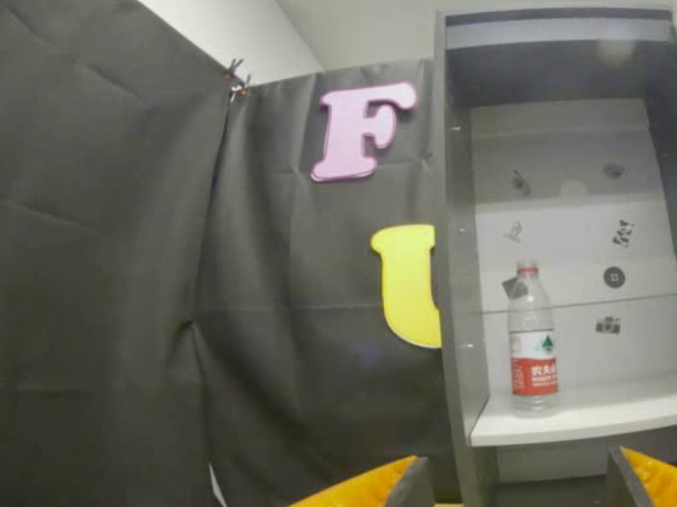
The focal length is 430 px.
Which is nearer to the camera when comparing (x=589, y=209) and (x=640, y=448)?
(x=640, y=448)

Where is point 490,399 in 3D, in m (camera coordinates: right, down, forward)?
(0.235, 0.281, 0.629)

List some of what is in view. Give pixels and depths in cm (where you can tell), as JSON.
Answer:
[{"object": "open cabinet", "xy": [469, 296]}, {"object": "white shelf", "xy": [615, 411], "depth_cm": 41.1}, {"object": "clear plastic bottle", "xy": [534, 338]}]

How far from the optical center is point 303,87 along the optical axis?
4.300 feet

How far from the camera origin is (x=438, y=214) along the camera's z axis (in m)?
0.480

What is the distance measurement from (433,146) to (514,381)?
0.378 meters

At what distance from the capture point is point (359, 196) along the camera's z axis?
108.8 cm

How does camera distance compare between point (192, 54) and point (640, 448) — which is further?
point (192, 54)

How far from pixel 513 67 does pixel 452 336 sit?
1.736ft

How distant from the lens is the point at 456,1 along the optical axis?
203.8 centimetres

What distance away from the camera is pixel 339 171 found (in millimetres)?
1135

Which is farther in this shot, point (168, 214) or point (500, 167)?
point (168, 214)

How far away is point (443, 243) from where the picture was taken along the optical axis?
0.469m

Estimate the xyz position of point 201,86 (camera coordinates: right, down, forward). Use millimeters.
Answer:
(-515, -597, 1272)

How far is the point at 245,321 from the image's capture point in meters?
1.081

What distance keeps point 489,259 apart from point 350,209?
445 millimetres

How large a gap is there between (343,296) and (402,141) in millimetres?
494

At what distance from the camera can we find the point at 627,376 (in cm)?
59.4
